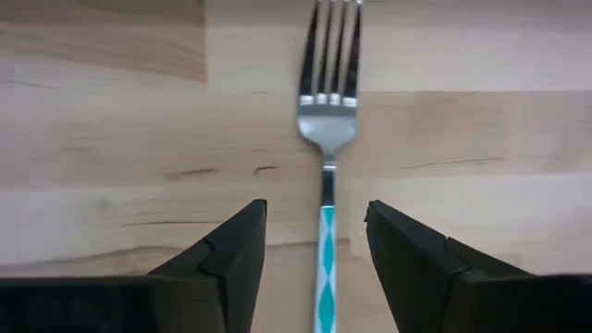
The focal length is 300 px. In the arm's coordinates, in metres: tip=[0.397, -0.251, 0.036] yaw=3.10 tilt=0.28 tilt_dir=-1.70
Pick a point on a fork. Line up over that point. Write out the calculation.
Fork: at (326, 139)
Spot straight below the gripper: (313, 194)
Gap right in the image ≈ 0.006 m
Gap up in the image ≈ 0.028 m
Image right, in the arm's axes = (cos(yaw), sin(yaw)) = (cos(3.10), sin(3.10)) = (-0.999, 0.042)
Image up, in the arm's axes = (-sin(yaw), cos(yaw)) = (-0.042, -0.999)
Move = gap right × image right + gap up × image up = 0.006 × (-0.999, 0.042) + 0.028 × (-0.042, -0.999) = (-0.007, -0.028) m
New position = tip + move = (0.397, -0.251) + (-0.007, -0.028) = (0.390, -0.279) m
Distance to move = √((-0.007)² + (-0.028)²) = 0.029 m
Lined up before the move (within 0.02 m)? 0.029 ≥ 0.02, so no
